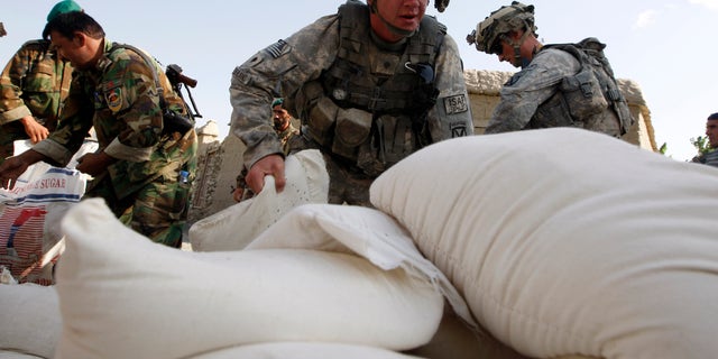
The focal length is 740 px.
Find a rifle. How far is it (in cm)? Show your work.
Position in the image: (177, 88)
Opposite edges: (171, 64), (198, 117)
Apparent size = √((198 − 171)² + (117 − 64)²) = 59 px
Real size ≈ 30.9 cm
Depth = focal length × real size ÷ apparent size = 740 × 30.9 ÷ 59 = 387.6 cm
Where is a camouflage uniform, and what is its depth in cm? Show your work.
Position in the image: (129, 144)
Opposite edges: (104, 40), (174, 245)
Apparent size = √((174 − 104)² + (245 − 40)²) = 217 px
Real size ≈ 97.7 cm
Depth = focal length × real size ÷ apparent size = 740 × 97.7 ÷ 217 = 333.2 cm
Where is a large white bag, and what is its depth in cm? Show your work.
Position in the image: (264, 205)
Opposite edges: (192, 249), (325, 166)
Apparent size = √((325 − 192)² + (249 − 166)²) = 157 px
Real size ≈ 47.1 cm
Depth = focal length × real size ÷ apparent size = 740 × 47.1 ÷ 157 = 222.0 cm
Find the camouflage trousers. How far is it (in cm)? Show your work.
Position in the image: (149, 209)
Opposite edges: (88, 191), (185, 219)
Apparent size = √((185 − 88)² + (219 − 191)²) = 101 px
Real size ≈ 46.2 cm
Depth = focal length × real size ÷ apparent size = 740 × 46.2 ÷ 101 = 338.5 cm
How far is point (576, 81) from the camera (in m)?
3.325
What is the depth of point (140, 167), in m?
3.308
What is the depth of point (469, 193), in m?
1.665
